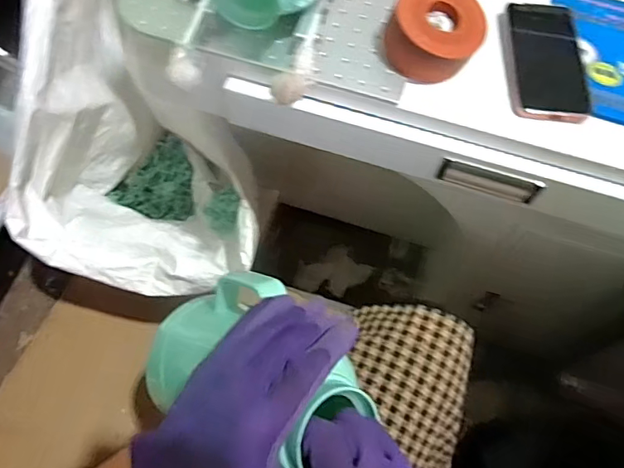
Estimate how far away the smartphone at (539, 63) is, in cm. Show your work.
Edges: (536, 4), (553, 121)
Real span across the view ≈ 13.3 cm
Span in the image = sqrt((553 - 536)^2 + (121 - 4)^2) = 118 px
Focal length ≈ 490 px
Distance = focal length * real span / span in the image = 490 * 13.3 / 118 = 55.2 cm
